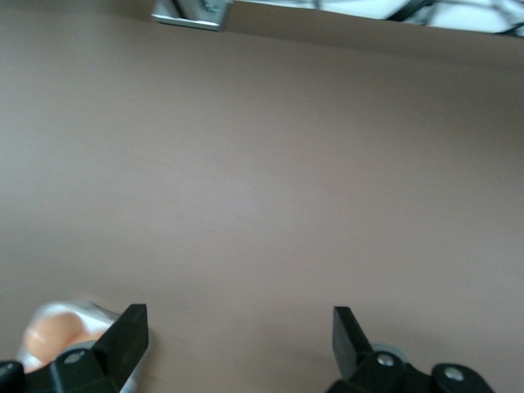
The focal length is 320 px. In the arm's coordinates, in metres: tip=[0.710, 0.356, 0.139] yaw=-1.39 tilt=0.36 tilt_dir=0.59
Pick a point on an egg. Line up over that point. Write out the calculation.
Egg: pixel (46, 337)
Where the gripper would land: (273, 292)
Offset right in the picture ≈ -0.193 m
Offset up in the picture ≈ -0.035 m
Picture right, in the arm's axes = (cos(yaw), sin(yaw)) = (cos(-1.39), sin(-1.39)) = (0.180, -0.984)
Picture up, in the arm's axes = (-sin(yaw), cos(yaw)) = (0.984, 0.180)
Move = offset right · picture right + offset up · picture up = -0.193 · (0.180, -0.984) + (-0.035) · (0.984, 0.180) = (-0.069, 0.184) m
Target = tip + move = (0.710, 0.356) + (-0.069, 0.184) = (0.641, 0.540) m
Length of the move = √((-0.069)² + 0.184²) = 0.197 m
Lined up before the move (within 0.02 m)? 0.197 ≥ 0.02, so no
